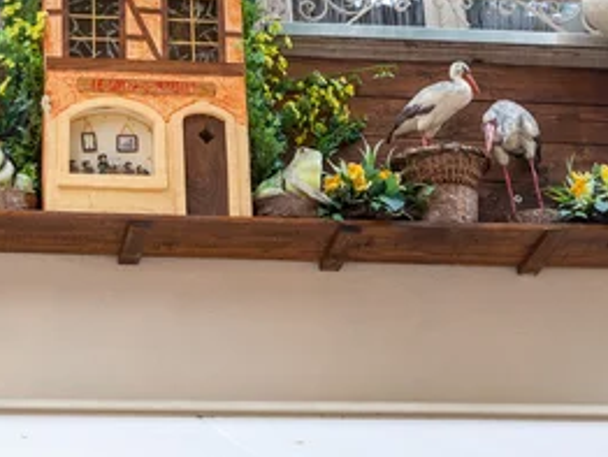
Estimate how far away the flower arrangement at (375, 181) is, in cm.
427.0
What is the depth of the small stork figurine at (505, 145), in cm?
453.5
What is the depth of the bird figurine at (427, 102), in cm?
448.8
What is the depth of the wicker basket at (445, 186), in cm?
433.6
